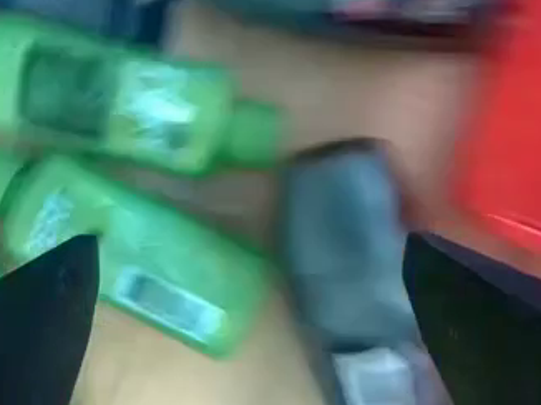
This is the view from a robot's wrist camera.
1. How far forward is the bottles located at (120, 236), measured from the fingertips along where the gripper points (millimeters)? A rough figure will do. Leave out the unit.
41
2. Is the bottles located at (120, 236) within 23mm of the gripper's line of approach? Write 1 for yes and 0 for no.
0
